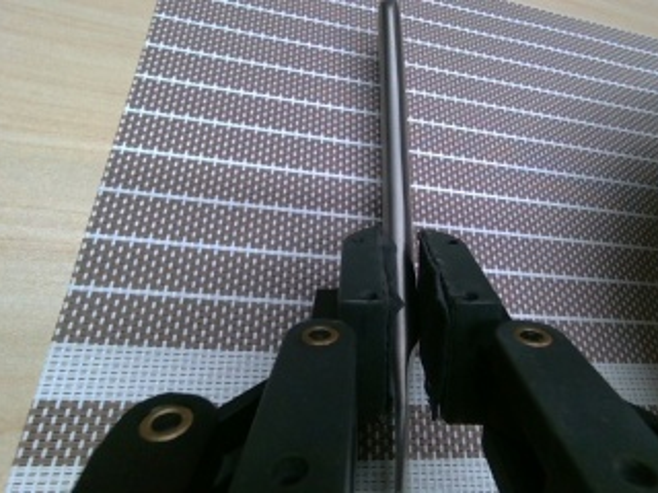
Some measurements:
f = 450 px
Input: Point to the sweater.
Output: no sweater in view
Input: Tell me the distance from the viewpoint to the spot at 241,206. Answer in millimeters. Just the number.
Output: 115
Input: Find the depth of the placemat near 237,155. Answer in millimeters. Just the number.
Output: 122
